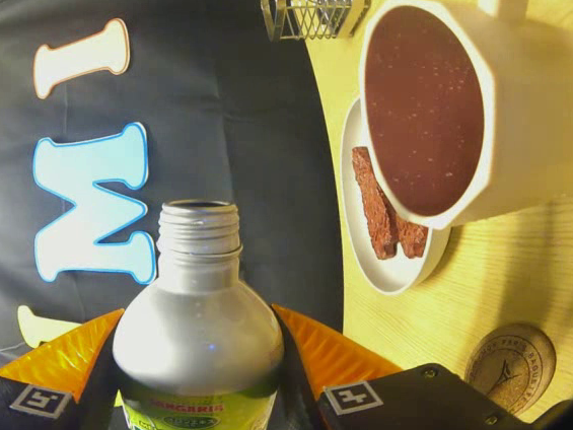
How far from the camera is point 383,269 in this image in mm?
318

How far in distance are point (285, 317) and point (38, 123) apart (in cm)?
77.6

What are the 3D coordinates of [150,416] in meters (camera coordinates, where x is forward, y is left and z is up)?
(0.096, 0.043, -0.089)

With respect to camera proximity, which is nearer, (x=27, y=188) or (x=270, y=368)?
(x=270, y=368)

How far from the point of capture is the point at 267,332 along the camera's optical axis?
0.11 metres

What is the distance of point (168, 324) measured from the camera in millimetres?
97

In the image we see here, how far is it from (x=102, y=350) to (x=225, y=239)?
0.07 m

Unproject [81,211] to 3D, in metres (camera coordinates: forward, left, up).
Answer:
(0.583, 0.410, -0.001)

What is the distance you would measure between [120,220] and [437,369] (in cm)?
62.2

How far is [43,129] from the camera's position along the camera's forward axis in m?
0.58

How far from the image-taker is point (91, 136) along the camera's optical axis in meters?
0.58

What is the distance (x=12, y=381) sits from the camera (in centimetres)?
5.7

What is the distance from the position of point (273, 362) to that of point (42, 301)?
2.443 feet

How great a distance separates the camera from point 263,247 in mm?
598

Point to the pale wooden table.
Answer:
[555, 256]

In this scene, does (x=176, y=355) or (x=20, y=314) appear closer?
(x=176, y=355)

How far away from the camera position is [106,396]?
0.09m

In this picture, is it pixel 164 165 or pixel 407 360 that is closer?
pixel 407 360
